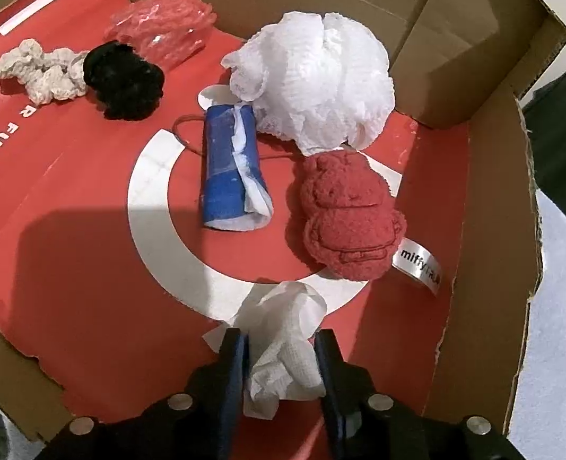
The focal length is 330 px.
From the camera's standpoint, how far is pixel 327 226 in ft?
0.43

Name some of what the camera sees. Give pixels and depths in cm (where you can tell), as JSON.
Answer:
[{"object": "blue roll", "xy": [229, 173], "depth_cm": 14.4}, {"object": "crumpled white tissue", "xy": [285, 337], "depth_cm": 9.8}, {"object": "red plush", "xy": [346, 220], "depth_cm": 13.1}, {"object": "white mesh pouf", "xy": [312, 77]}]

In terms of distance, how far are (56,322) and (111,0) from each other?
268mm

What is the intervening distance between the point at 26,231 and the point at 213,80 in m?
0.14

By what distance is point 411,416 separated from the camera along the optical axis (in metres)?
0.07

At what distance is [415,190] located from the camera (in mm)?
188

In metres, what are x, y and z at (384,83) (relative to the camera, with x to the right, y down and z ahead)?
(0.053, -0.078, 0.155)

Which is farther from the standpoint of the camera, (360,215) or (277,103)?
(277,103)

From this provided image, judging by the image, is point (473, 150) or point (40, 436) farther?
point (473, 150)

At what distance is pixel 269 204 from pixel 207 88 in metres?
0.10

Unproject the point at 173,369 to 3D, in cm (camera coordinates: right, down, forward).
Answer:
(-4.3, 5.4, 11.6)

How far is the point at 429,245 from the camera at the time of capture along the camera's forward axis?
0.16 meters

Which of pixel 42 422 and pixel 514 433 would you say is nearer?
pixel 42 422

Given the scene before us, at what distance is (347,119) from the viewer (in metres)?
0.15

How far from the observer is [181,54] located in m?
0.19

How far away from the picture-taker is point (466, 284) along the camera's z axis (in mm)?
123

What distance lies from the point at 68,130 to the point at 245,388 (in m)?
0.17

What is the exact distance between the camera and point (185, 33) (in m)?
0.17
